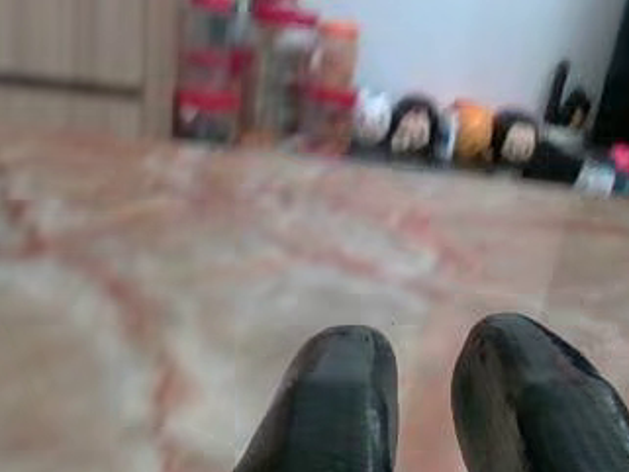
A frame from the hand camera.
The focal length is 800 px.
Q: Camera distance of point (402, 253), in cm? Round it.
A: approx. 63 cm
Q: Camera distance of point (22, 361), in cm? Round it.
A: approx. 41 cm
Q: Camera distance of point (71, 377), in cm? Round it.
A: approx. 40 cm
Q: Camera distance of point (428, 188), in cm? Round it.
A: approx. 84 cm
Q: Camera distance of point (177, 222), in cm? Round it.
A: approx. 64 cm
